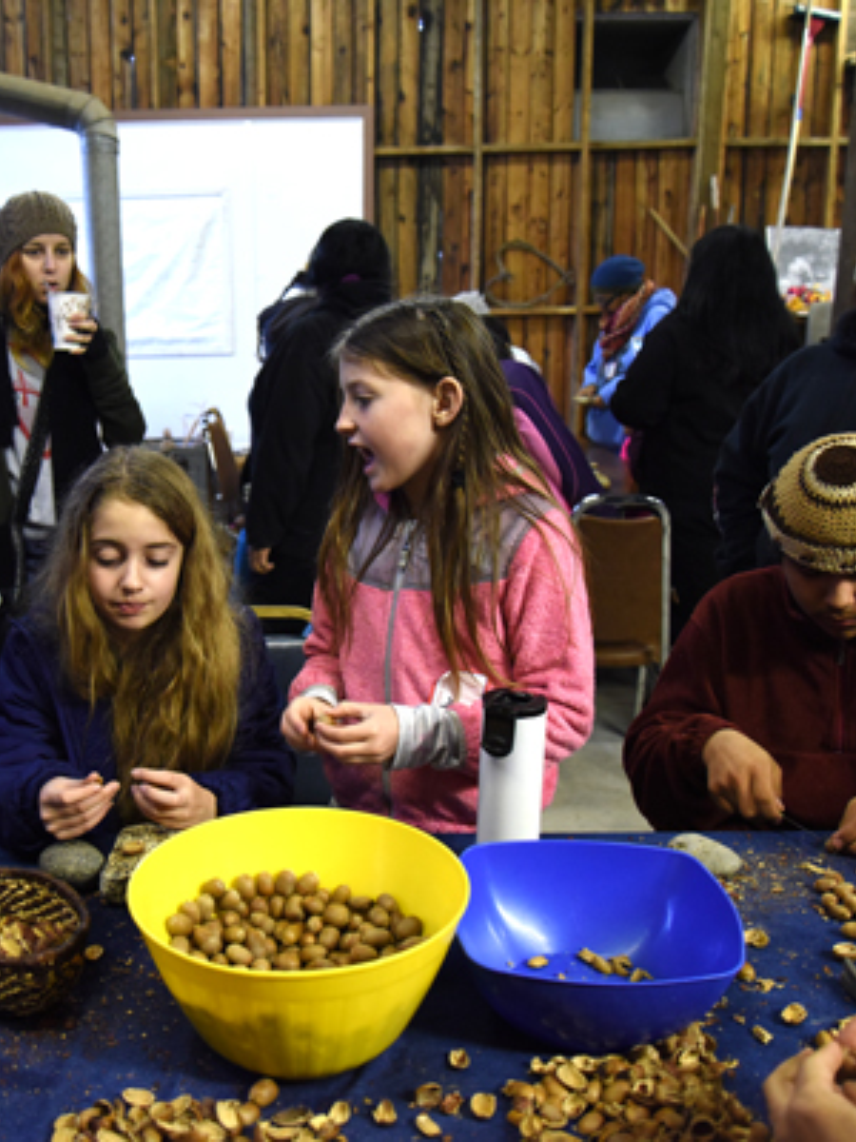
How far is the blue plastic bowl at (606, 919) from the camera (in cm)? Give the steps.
Edges: (456, 933), (744, 933)
Actual size ~ 31.8 cm
Apparent size = 744 - 456 = 288 px
Focal length ~ 1060 px
Distance from the camera = focal length * actual size / apparent size = 1060 * 31.8 / 288 = 117.0 cm
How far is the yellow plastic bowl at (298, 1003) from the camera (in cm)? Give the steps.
Edges: (125, 896), (470, 896)
Actual size ~ 33.0 cm
Apparent size = 470 - 125 = 345 px
Distance from the camera = focal length * actual size / apparent size = 1060 * 33.0 / 345 = 101.4 cm
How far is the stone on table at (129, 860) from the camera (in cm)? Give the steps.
Edges: (156, 823), (102, 899)
Actual size ~ 11.9 cm
Apparent size = sqrt((156 - 102)**2 + (899 - 823)**2) = 93 px
Distance from the camera = focal length * actual size / apparent size = 1060 * 11.9 / 93 = 135.6 cm
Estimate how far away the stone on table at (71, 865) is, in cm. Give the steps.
Edges: (40, 853), (97, 885)
Actual size ~ 8.4 cm
Apparent size = sqrt((97 - 40)**2 + (885 - 853)**2) = 65 px
Distance from the camera = focal length * actual size / apparent size = 1060 * 8.4 / 65 = 137.0 cm
